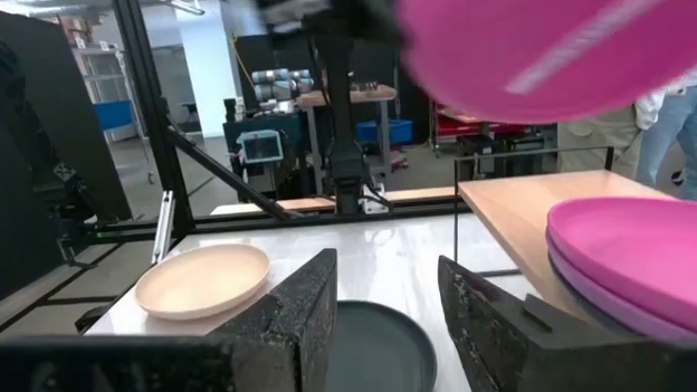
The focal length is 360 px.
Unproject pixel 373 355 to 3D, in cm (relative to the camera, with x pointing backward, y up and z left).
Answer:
(-37.5, -16.7, -2.6)

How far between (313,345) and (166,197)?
0.733 metres

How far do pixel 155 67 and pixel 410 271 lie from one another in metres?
0.584

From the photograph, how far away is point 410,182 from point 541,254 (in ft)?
9.716

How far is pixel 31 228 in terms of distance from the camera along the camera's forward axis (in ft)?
7.459

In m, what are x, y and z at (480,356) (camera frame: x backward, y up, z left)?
(-0.077, -0.035, -0.028)

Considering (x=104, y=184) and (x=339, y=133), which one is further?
(x=104, y=184)

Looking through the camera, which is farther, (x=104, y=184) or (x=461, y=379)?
(x=104, y=184)

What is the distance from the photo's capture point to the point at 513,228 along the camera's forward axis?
338 millimetres

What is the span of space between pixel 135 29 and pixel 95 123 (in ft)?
8.893

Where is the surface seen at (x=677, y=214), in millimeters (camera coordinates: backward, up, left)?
(-257, -14, -235)

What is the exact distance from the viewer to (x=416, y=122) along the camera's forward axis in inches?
149.43

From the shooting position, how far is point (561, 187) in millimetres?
425

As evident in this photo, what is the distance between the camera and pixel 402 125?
11.997 feet

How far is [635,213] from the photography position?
0.264 m

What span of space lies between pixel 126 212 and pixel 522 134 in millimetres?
3271

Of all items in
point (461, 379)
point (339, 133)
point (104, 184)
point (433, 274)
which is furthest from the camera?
point (104, 184)

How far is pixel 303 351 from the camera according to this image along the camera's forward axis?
0.213ft

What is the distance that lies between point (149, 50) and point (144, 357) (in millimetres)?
759

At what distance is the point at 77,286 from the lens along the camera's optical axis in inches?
87.64

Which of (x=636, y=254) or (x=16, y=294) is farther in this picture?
(x=16, y=294)

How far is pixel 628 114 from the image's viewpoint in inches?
41.32

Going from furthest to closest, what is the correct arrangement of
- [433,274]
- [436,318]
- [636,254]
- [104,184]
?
[104,184]
[433,274]
[436,318]
[636,254]
